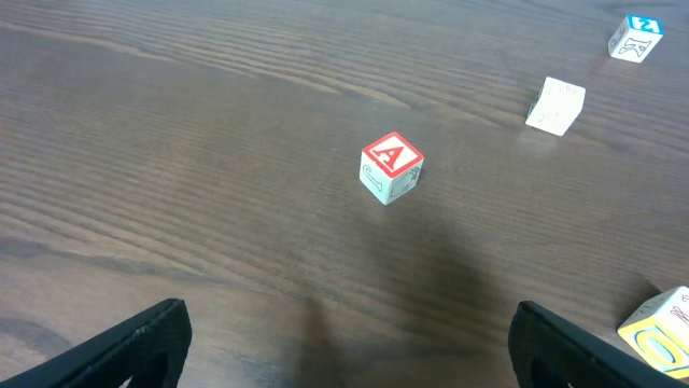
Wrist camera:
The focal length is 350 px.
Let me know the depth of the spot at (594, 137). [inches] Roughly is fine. About 11 inches.
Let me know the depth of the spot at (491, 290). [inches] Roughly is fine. About 8 inches.
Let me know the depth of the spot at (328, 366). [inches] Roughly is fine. About 7 inches.
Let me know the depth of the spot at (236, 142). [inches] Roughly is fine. About 10 inches.
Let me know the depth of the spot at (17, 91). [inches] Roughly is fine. About 12 inches.
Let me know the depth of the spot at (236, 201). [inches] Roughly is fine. About 9 inches.
